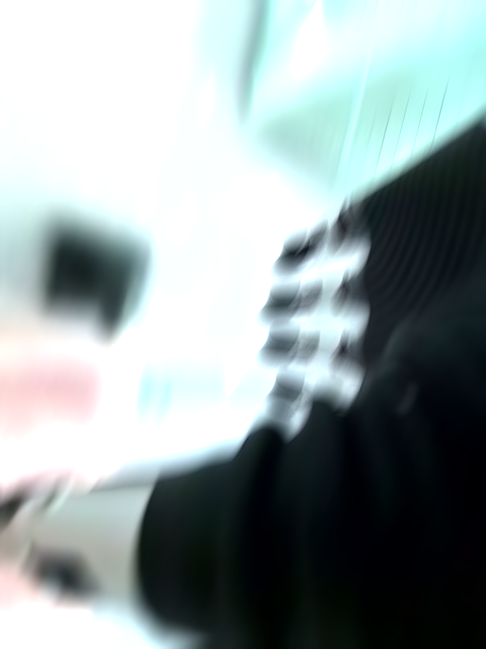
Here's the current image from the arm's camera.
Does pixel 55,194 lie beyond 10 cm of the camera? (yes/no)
yes
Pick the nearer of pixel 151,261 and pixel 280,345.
pixel 280,345
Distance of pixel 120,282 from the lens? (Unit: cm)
20.7
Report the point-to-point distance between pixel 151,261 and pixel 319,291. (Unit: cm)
12.0
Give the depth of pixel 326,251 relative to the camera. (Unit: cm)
13.8
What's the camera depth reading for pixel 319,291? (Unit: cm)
15.1
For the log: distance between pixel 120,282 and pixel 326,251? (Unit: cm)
13.2
